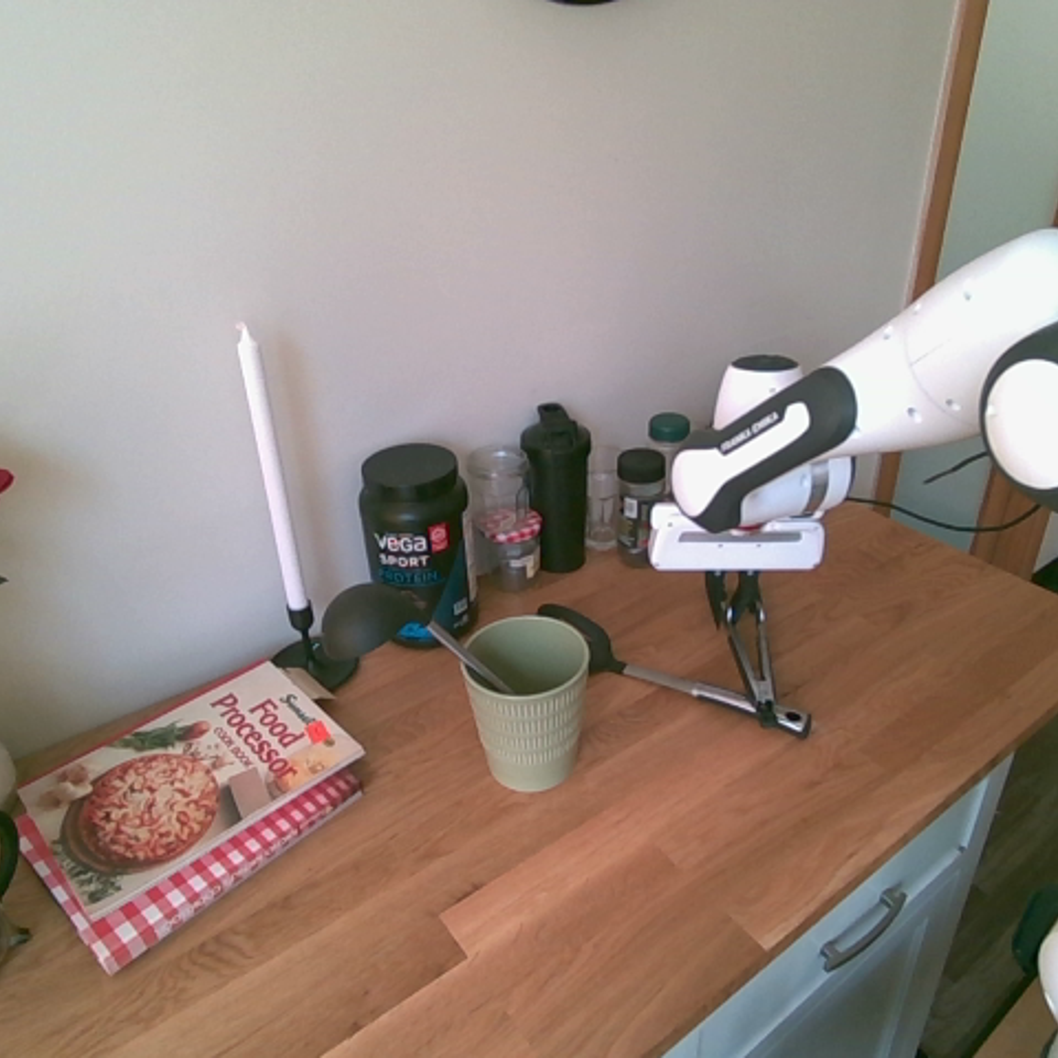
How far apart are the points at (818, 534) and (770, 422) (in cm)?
31.4
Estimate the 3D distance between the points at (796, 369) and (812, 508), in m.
0.143
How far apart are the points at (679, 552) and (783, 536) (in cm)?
11.8
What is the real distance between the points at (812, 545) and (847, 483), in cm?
17.6
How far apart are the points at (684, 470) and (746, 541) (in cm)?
21.0
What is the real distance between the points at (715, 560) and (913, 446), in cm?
37.6
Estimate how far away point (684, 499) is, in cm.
82.0
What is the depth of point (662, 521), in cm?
97.9
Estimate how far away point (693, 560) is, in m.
1.002
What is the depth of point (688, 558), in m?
1.001
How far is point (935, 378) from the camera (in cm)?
58.4
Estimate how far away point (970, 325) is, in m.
0.548
